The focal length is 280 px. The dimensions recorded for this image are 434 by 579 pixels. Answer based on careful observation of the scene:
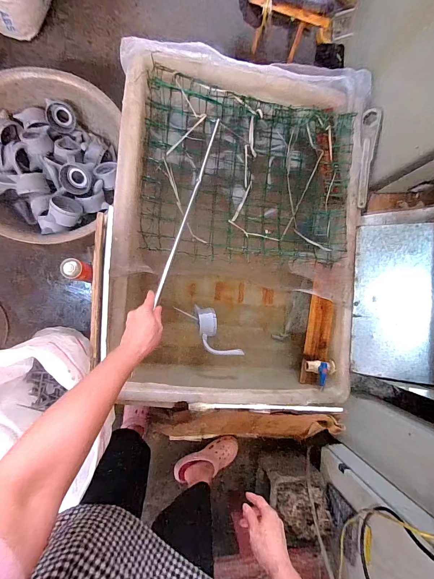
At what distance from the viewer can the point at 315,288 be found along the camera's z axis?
3.240ft

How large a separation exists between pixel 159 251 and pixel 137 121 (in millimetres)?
390

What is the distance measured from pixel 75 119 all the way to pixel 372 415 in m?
1.437

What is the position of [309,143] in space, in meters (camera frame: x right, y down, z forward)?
(0.326, -0.514, 0.996)

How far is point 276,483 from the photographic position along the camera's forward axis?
98.6cm

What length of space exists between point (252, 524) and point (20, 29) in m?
1.614

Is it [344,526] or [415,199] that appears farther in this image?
[415,199]

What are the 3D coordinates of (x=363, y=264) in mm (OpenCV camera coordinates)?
(498, -84, 965)

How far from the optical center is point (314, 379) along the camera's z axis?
3.169ft

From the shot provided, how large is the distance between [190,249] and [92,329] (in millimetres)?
442

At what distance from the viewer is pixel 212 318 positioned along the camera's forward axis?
35.88 inches

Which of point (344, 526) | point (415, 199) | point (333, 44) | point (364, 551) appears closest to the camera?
point (364, 551)

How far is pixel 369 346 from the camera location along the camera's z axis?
0.939 metres

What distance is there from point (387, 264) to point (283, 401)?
1.860ft

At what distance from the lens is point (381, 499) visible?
0.776 meters

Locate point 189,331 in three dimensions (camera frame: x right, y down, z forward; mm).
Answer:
(-105, 164, 1095)

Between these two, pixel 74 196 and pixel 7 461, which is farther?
pixel 74 196

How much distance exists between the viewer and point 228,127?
37.78 inches

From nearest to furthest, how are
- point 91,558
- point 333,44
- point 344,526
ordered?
point 91,558, point 344,526, point 333,44

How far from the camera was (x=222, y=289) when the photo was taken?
108.3 centimetres

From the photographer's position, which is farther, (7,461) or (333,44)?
(333,44)

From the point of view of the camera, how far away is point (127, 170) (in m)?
0.854

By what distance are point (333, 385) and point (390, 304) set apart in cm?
33.1
